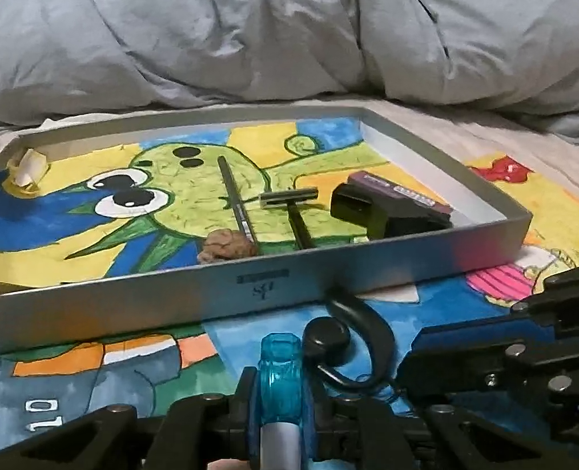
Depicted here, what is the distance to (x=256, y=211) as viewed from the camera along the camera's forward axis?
29.2 centimetres

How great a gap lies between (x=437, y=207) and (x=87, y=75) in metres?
0.440

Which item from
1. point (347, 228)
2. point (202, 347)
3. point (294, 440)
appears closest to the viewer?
point (294, 440)

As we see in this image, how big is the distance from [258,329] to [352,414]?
100 mm

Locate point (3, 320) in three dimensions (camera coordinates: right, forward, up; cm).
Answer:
(-12.8, 15.7, -3.5)

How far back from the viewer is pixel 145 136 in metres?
0.385

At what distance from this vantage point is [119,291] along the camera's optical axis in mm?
171

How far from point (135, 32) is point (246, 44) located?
144 mm

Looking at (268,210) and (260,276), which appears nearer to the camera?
(260,276)

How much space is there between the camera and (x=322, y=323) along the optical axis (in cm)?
18.8

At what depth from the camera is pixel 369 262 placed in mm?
210

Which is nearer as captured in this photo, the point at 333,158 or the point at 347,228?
the point at 347,228

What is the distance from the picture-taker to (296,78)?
55.6 centimetres

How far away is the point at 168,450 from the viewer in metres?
0.072

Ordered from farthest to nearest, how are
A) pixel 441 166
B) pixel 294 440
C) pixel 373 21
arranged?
pixel 373 21 > pixel 441 166 > pixel 294 440

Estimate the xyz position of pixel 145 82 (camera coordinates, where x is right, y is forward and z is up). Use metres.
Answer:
(-0.179, 0.497, 0.197)

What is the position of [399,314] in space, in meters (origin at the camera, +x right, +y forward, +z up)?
(0.058, 0.216, -0.041)

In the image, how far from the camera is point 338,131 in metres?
0.432

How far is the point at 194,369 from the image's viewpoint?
0.176 metres

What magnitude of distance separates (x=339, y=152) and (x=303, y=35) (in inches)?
8.24

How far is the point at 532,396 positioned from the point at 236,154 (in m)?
0.318

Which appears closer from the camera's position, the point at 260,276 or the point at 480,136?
the point at 260,276

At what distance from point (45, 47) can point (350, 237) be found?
45.9 centimetres
